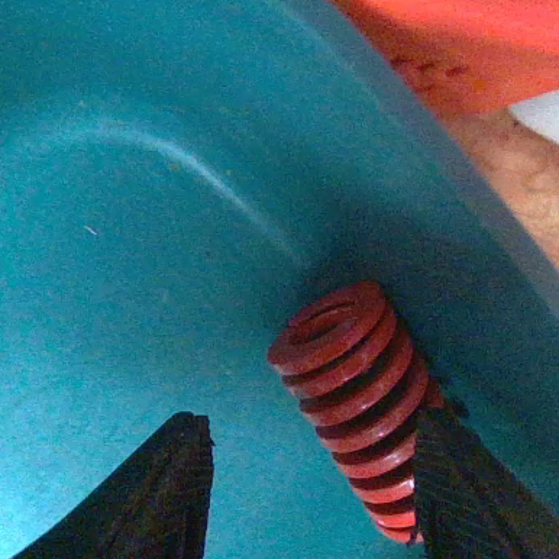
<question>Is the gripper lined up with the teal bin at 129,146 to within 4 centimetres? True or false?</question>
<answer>False</answer>
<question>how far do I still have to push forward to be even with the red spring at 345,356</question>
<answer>About 2.2 centimetres</answer>
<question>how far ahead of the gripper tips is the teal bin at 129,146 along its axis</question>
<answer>About 4.8 centimetres</answer>
